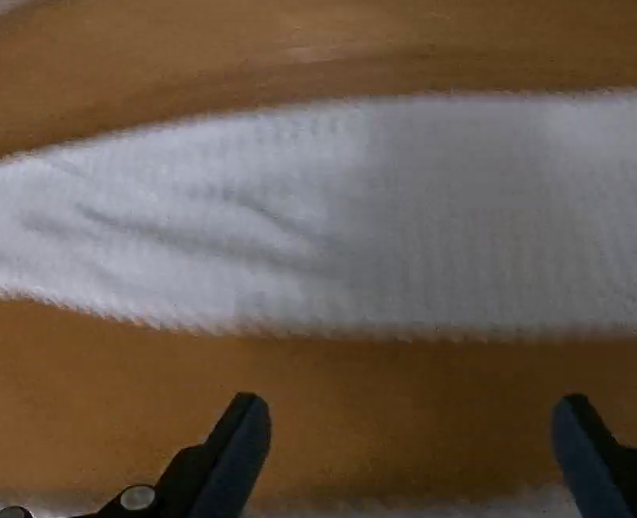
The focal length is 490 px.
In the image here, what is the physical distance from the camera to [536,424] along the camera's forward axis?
0.498 feet

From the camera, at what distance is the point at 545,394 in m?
0.16

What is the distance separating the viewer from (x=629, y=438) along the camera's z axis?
13.9cm

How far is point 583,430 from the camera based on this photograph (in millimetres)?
84
